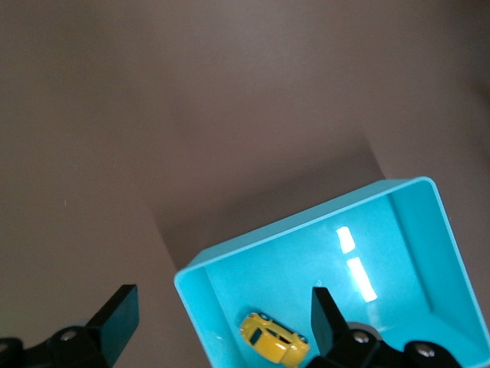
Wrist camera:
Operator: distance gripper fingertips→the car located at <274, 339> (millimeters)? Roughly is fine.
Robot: 290
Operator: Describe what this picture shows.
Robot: A small yellow toy car sits in a shiny blue plastic bin on a brown surface, with the black gripper's fingers at the bottom edge.
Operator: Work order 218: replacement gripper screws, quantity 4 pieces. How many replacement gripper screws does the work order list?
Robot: The work order lists 4 pieces.
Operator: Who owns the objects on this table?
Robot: The photo can't tell.
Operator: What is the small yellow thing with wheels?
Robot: A toy car.
